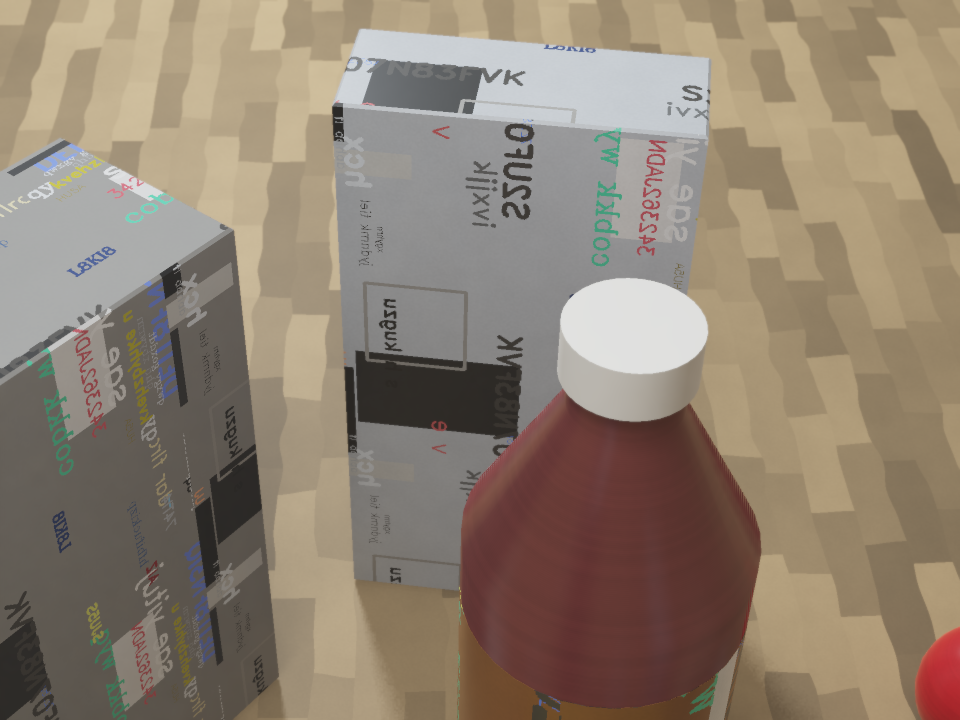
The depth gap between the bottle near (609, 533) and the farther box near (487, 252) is 0.105 meters.
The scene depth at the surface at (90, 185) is 0.402 meters.
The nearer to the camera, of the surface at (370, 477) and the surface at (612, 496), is the surface at (612, 496).
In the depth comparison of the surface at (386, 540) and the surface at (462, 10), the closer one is the surface at (386, 540).
